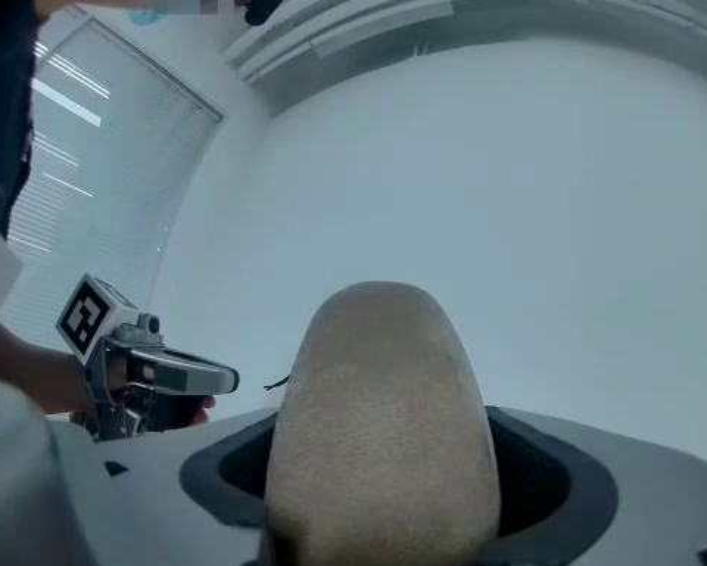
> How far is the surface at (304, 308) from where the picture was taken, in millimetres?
It's roughly 762 millimetres from the lens.
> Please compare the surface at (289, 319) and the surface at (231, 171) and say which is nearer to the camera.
Closer: the surface at (289, 319)
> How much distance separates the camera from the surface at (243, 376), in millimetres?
Close to 836 millimetres.
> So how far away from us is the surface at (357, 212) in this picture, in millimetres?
Maybe 760 millimetres.
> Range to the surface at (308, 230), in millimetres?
About 863 millimetres from the camera.
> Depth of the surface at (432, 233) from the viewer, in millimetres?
It's roughly 595 millimetres from the lens.
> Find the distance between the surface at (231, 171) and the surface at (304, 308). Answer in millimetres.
1174 millimetres or so.
